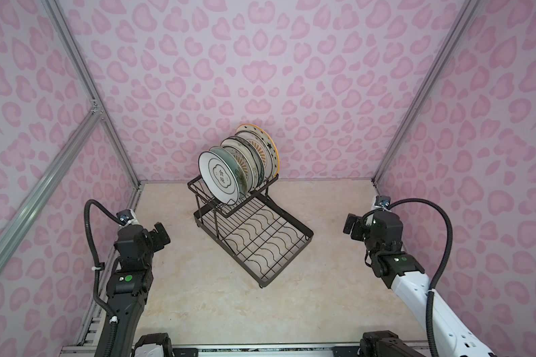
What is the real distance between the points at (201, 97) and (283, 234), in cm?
62.2
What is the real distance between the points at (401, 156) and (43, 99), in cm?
131.3
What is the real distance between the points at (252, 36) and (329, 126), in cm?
45.7
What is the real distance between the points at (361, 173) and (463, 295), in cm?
63.9
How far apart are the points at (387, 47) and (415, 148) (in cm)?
40.3
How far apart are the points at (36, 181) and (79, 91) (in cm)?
36.7
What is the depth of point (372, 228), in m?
0.626
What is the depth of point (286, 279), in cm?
91.7
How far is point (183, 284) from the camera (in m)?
0.915
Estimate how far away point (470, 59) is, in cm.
75.7
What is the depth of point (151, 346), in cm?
63.3
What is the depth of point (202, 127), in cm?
104.6
